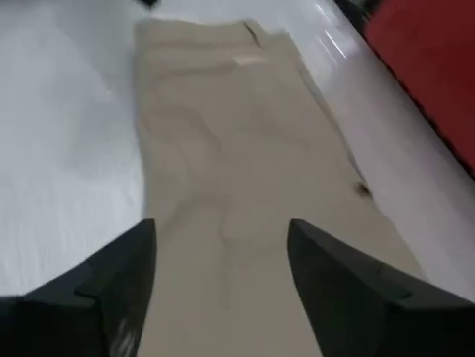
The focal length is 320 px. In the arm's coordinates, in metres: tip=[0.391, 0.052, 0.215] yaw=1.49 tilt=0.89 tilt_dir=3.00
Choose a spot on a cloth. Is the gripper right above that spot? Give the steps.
Cloth: pixel (250, 169)
Going straight down, the gripper lands at: (186, 314)
Error right in the image ≈ 0.072 m
Error up in the image ≈ 0.158 m
Image right, in the arm's axes = (cos(yaw), sin(yaw)) = (cos(1.49), sin(1.49)) = (0.081, 0.997)
Image up, in the arm's axes = (-sin(yaw), cos(yaw)) = (-0.997, 0.081)
Move = error right × image right + error up × image up = 0.072 × (0.081, 0.997) + 0.158 × (-0.997, 0.081) = (-0.152, 0.085) m
Goal = tip + move = (0.391, 0.052) + (-0.152, 0.085) = (0.239, 0.137) m
Length of the move = √((-0.152)² + 0.085²) = 0.174 m
Lined up (within 0.02 m)? 0.174 ≥ 0.02, so no
